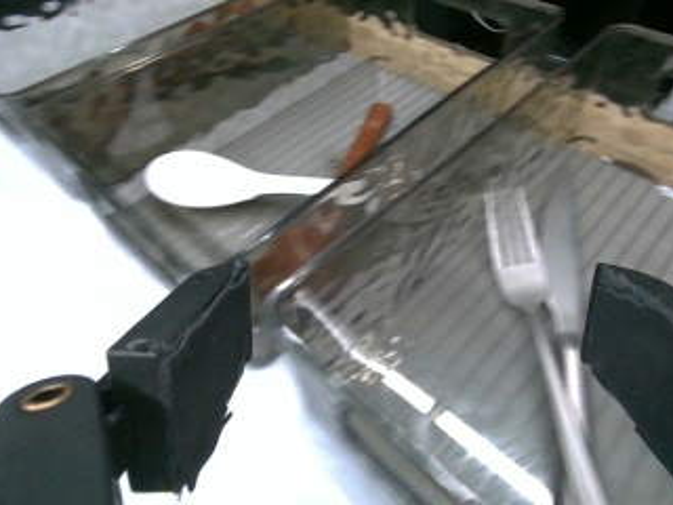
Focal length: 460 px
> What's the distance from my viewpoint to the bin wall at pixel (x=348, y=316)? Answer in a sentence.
The bin wall at pixel (x=348, y=316) sits about 197 mm away.
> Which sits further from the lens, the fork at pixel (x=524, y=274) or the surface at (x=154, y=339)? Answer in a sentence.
The fork at pixel (x=524, y=274) is farther.
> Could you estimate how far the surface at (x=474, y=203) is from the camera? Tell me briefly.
233 mm or so.
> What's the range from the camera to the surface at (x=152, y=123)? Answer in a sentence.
The surface at (x=152, y=123) sits about 290 mm away.
